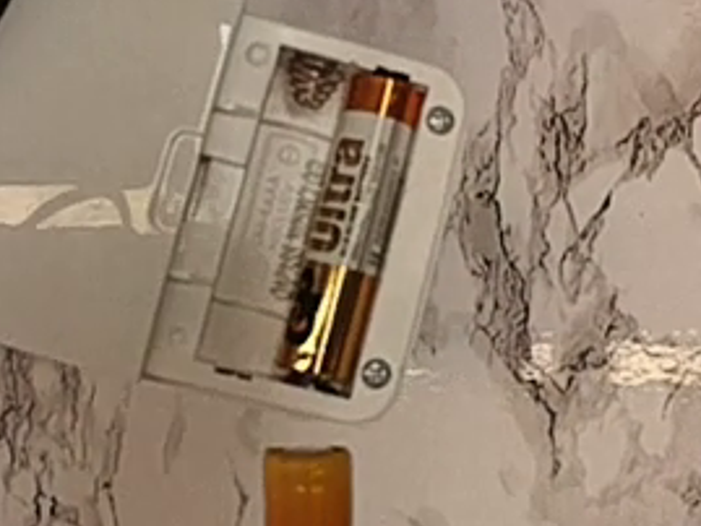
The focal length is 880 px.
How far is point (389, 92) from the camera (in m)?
0.121
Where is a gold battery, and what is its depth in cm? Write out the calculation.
Position in the image: (353, 220)
Opposite edges: (312, 385), (389, 74)
Apparent span = √((389 - 312)² + (385 - 74)²) = 320 px
True span ≈ 4.4 cm
Distance = focal length · true span / apparent span = 880 · 4.4 / 320 = 12.1 cm
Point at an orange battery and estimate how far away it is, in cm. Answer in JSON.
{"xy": [306, 480], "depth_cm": 9.3}
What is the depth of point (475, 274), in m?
0.260
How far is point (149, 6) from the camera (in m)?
0.116
